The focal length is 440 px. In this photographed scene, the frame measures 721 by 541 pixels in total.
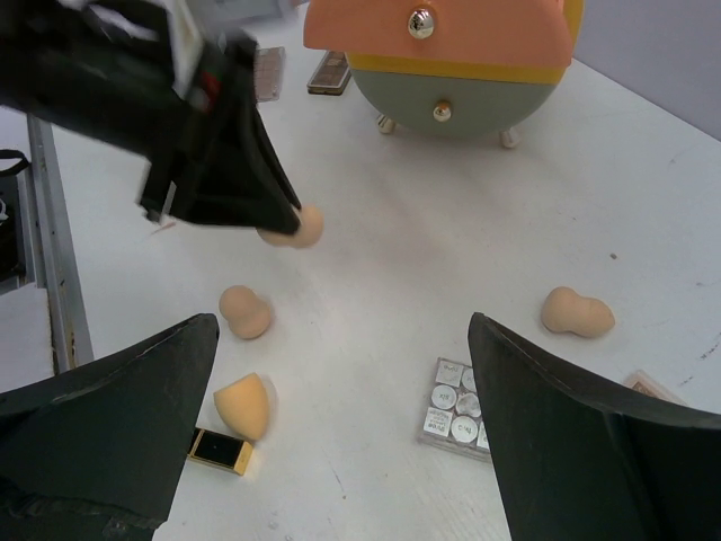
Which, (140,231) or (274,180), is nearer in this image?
(274,180)

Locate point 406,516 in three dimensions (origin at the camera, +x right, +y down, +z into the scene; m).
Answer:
(0.032, 0.172, 0.314)

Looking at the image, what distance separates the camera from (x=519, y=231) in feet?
1.48

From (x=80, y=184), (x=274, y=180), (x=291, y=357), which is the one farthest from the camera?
(x=80, y=184)

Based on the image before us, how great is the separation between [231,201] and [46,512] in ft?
0.73

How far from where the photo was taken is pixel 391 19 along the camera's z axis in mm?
332

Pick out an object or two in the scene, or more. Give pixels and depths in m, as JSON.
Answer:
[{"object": "square palette", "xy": [455, 410], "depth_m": 0.345}, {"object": "case", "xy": [220, 451], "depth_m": 0.333}, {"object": "sponges", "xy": [245, 311], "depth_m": 0.383}]

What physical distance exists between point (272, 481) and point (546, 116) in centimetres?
51.6

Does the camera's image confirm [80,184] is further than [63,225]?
Yes

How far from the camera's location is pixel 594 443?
7.3 centimetres

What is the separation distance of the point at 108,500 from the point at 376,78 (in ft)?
1.58

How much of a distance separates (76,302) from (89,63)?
0.34 m

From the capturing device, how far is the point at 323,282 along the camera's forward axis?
0.44 meters

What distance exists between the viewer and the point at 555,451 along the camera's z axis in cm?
8.6

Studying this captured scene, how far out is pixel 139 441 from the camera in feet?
0.32

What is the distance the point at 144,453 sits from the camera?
0.10 m

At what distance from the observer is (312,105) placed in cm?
61.7

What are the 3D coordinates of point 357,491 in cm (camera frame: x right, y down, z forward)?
(-0.2, 16.0, 32.7)
